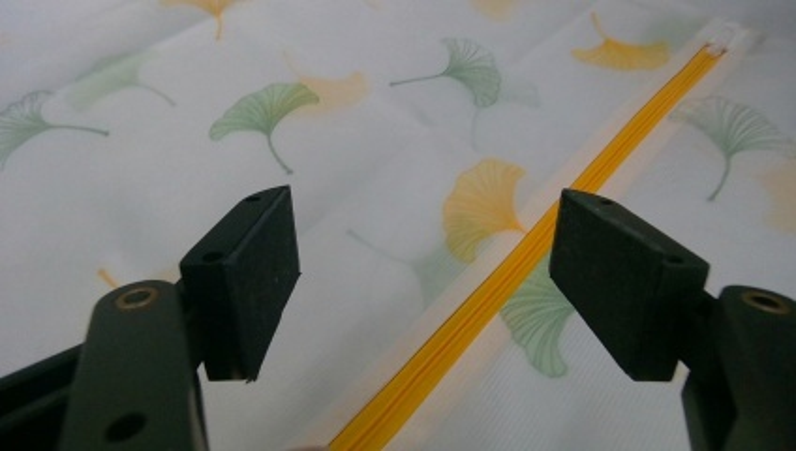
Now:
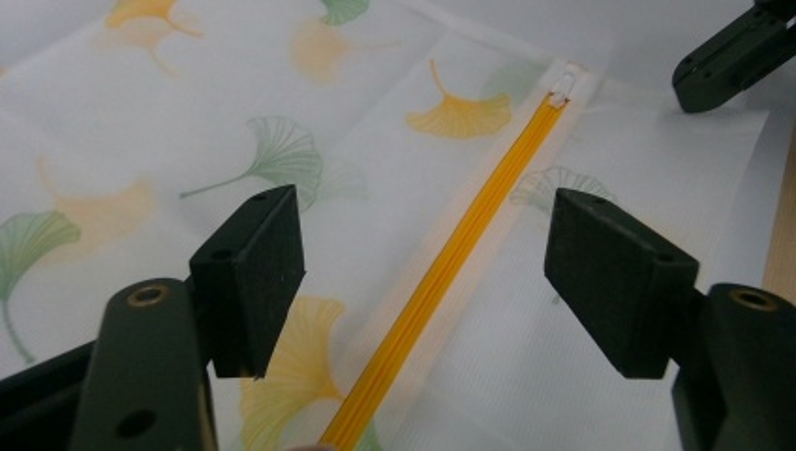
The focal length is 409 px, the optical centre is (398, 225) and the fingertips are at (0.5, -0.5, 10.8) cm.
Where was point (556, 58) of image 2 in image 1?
[715, 17]
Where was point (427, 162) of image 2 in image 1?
[590, 85]
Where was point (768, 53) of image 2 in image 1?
out of view
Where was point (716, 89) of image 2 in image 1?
out of view
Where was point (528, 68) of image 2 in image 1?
[686, 23]
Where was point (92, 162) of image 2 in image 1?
[323, 56]
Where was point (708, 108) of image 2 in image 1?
out of view
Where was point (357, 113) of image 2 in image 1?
[530, 44]
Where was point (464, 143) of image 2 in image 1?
[625, 74]
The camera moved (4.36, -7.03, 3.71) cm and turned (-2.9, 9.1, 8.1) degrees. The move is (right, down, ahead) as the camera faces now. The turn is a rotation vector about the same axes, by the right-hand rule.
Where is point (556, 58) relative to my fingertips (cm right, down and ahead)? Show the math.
Match in image 1: (715, 17)
Lens distortion: small
Corrected for the turn = (715, 17) rotated by (2.9, -9.1, -8.1) degrees = (599, -24)
Shift in y = -24 - 58 = -82 px
Pixels from centre = -24 - 225 = -249 px
Depth = (focal length × move down - pixels from centre × move ahead) / shift = (409 × (-7.03) - (-249) × 3.71) / (-82) = (-2875.27 - (-923.79)) / (-82) = -1951.48 / (-82) = 23.8 cm
Right of the camera ≈ 9.3 cm
Down from the camera ≈ -9.9 cm
From the fingertips = (right, down, depth) - fingertips = (9.3, -9.9, 23.8) - (0.5, -0.5, 10.8) = (8.8, -9.4, 13.0) cm
Would closing now pinch that exact spot? no
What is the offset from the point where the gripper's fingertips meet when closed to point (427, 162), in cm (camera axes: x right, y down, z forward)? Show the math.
Match in image 1: (590, 85)
Lens distortion: small
Corrected for the turn = (590, 85) rotated by (2.9, -9.1, -8.1) degrees = (497, 49)
Shift in y = 49 - 162 = -113 px
Pixels from centre = 49 - 225 = -176 px
Depth = (focal length × move down - pixels from centre × move ahead) / shift = (409 × (-7.03) - (-176) × 3.71) / (-113) = (-2875.27 - (-652.96)) / (-113) = -2222.31 / (-113) = 19.7 cm
Right of the camera = (x - centre x) × depth / focal length = (427 - 398) × 19.7 / 409 = 1.4 cm
Down from the camera = (y - centre y) × depth / focal length = (162 - 225) × 19.7 / 409 = -3.0 cm
From the fingertips = (right, down, depth) - fingertips = (1.4, -3.0, 19.7) - (0.5, -0.5, 10.8) = (0.9, -2.5, 8.9) cm
Would closing now pinch that exact spot? no
